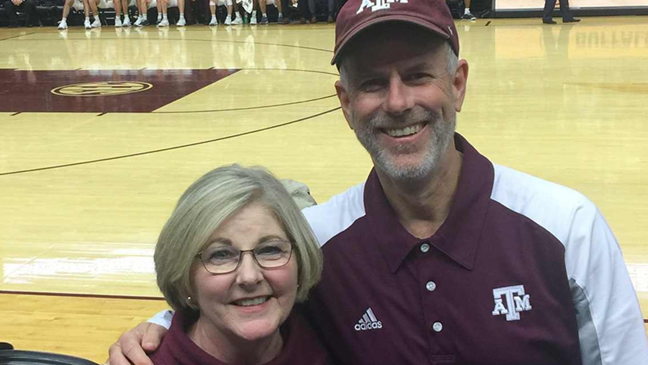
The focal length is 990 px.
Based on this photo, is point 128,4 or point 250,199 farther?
point 128,4

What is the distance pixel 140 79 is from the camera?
39.1 feet

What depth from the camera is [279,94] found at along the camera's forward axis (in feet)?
34.3

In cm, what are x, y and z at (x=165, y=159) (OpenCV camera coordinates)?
(-121, -17, 751)

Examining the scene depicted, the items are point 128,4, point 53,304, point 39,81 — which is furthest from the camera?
point 128,4

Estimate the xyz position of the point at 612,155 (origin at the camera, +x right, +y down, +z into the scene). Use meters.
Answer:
(2.05, -0.19, 7.21)

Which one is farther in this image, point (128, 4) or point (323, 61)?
point (128, 4)

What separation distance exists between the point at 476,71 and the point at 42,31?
10612 mm

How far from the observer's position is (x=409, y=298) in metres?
1.76

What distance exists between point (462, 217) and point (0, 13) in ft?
66.8

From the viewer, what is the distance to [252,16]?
19400mm

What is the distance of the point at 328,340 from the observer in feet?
6.08

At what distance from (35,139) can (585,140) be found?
457 centimetres

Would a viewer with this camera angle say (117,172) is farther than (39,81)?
No

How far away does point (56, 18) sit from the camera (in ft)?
67.1

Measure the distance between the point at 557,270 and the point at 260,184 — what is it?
0.53 m

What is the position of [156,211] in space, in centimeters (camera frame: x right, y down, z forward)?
(-103, 18, 607)

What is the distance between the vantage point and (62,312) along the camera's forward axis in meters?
4.47

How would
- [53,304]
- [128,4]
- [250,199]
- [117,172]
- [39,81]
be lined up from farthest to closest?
[128,4] > [39,81] > [117,172] > [53,304] > [250,199]

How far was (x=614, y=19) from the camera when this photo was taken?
54.4 ft

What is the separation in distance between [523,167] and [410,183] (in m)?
5.31

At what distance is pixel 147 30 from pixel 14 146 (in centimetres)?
1074

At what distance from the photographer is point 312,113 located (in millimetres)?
9371
